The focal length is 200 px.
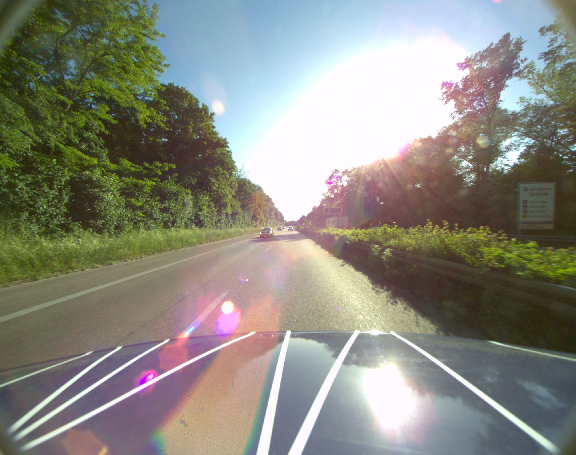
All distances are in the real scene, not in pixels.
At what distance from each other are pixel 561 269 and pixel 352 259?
5604 millimetres

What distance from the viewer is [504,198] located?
1842 centimetres

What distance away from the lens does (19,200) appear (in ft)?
30.6

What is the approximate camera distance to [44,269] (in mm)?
7082

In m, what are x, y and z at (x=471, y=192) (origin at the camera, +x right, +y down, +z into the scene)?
(19.44, -3.94, 21.52)

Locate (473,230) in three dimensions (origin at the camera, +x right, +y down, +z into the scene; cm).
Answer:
(1929, 8, 2112)

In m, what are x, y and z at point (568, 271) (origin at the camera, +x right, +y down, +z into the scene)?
(4.78, 0.71, 3.46)

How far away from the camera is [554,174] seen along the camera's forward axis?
16.1m

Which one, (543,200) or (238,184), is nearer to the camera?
(543,200)

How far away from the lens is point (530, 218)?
15.2m

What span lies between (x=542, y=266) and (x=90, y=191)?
19221mm

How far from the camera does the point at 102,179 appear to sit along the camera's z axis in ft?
44.6

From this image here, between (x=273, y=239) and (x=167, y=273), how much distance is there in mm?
16724

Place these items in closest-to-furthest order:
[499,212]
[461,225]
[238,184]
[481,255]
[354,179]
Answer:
[481,255]
[499,212]
[461,225]
[238,184]
[354,179]

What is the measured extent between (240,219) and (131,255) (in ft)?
125

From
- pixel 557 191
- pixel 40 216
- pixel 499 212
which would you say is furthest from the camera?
pixel 499 212

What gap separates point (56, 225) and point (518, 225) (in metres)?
29.9

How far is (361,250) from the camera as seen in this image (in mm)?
8598

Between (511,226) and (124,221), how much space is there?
3127cm

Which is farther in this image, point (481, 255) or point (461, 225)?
point (461, 225)

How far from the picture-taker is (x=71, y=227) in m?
12.0

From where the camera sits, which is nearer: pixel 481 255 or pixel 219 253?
pixel 481 255

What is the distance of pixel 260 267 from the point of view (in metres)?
8.38
